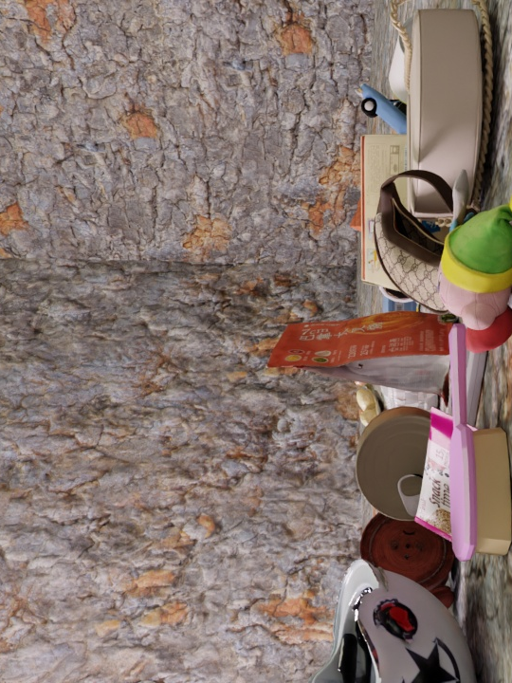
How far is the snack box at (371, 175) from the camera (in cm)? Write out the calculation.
Endpoints: (388, 133), (380, 287)
True span ≈ 20.7 cm
Span in pixels = √((388 − 380)² + (287 − 133)²) = 154 px
Focal length ≈ 870 px
Depth = focal length × true span ÷ span in pixels = 870 × 20.7 ÷ 154 = 116.9 cm
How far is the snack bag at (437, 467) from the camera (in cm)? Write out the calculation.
Endpoints: (436, 409), (434, 532)
True span ≈ 13.5 cm
Span in pixels = √((436 − 434)² + (532 − 409)²) = 123 px
Depth = focal length × true span ÷ span in pixels = 870 × 13.5 ÷ 123 = 95.5 cm
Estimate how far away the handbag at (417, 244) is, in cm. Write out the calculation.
Endpoints: (426, 170), (418, 303)
True span ≈ 13.6 cm
Span in pixels = √((426 − 418)² + (303 − 170)²) = 133 px
Depth = focal length × true span ÷ span in pixels = 870 × 13.6 ÷ 133 = 89.0 cm
